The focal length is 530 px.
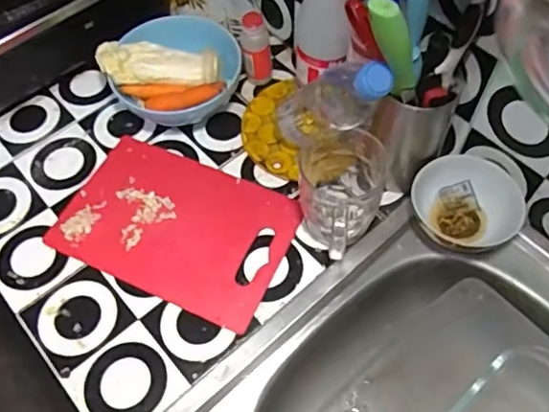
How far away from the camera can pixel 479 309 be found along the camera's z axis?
1.769 feet

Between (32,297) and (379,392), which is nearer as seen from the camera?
(379,392)

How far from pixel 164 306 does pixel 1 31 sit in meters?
0.393

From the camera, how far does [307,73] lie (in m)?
0.671

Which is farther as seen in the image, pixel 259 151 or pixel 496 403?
pixel 259 151

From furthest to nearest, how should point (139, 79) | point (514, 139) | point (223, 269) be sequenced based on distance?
point (139, 79), point (223, 269), point (514, 139)

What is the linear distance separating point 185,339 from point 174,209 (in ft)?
0.514

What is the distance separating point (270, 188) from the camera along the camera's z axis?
0.682 m

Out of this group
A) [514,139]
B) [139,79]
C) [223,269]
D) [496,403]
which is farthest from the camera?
[139,79]

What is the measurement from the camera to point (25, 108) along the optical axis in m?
0.742

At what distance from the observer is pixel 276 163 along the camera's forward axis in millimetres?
690

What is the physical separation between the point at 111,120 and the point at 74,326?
11.65 inches

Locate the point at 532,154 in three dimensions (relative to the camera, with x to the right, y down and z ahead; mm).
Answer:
(269, -53, 555)

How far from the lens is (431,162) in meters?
0.600

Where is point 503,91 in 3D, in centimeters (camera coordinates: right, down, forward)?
(23.3, -11.7, 54.2)

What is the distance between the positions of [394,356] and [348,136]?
0.237 metres

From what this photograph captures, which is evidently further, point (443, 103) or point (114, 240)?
point (114, 240)

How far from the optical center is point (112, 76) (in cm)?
67.1

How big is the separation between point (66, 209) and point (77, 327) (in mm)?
152

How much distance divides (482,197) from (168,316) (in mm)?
386

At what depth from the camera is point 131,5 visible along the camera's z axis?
72.4 cm

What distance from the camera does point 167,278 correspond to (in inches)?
24.25

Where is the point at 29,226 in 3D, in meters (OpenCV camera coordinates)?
(-0.301, 0.025, 0.660)
